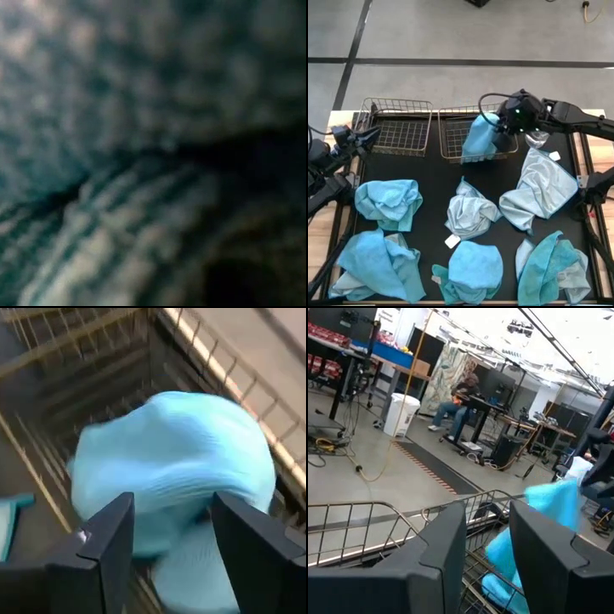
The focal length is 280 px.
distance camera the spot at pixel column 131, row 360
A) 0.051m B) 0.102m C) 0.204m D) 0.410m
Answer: D
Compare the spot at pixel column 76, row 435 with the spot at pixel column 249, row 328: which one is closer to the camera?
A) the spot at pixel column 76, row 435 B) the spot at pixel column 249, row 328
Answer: A
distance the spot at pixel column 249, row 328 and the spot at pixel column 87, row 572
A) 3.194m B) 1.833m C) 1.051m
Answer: B
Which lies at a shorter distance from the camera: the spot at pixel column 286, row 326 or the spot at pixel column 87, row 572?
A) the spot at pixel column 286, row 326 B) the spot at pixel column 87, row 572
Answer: B
